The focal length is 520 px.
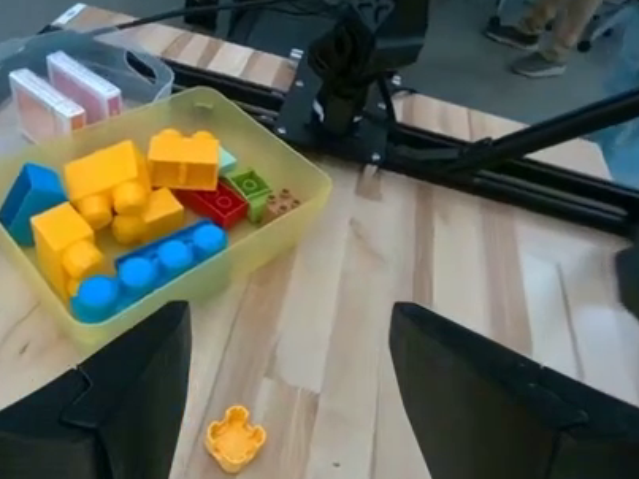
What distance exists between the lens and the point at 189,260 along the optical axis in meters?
0.378

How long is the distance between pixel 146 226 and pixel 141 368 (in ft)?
1.231

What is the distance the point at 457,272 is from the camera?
52.2cm

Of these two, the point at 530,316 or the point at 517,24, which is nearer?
the point at 530,316

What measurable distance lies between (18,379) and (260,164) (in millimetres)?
288

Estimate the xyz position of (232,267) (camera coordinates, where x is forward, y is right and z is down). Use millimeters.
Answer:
(410, -71, 22)

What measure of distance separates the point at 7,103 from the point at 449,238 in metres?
0.487

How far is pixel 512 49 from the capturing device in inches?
120.04

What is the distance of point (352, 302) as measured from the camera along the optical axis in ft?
1.523

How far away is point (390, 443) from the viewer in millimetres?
384

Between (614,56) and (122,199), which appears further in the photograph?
(614,56)

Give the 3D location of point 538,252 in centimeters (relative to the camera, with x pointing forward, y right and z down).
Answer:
(57.0, 22.5, 1.4)

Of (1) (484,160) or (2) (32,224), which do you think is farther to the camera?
(1) (484,160)

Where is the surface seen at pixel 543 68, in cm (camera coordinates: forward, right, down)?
(293.8, 119.0, -92.1)

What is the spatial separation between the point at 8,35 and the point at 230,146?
2124mm

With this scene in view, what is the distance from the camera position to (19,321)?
36.8cm

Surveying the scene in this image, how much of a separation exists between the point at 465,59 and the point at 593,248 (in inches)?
98.37

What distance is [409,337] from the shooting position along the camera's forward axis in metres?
0.098

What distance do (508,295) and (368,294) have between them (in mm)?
141

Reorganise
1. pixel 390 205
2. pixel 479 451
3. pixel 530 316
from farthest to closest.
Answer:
pixel 390 205, pixel 530 316, pixel 479 451

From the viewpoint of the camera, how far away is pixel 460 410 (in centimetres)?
8.2

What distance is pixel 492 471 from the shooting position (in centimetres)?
7.4

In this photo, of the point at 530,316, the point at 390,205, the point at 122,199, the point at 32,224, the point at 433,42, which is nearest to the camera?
the point at 32,224
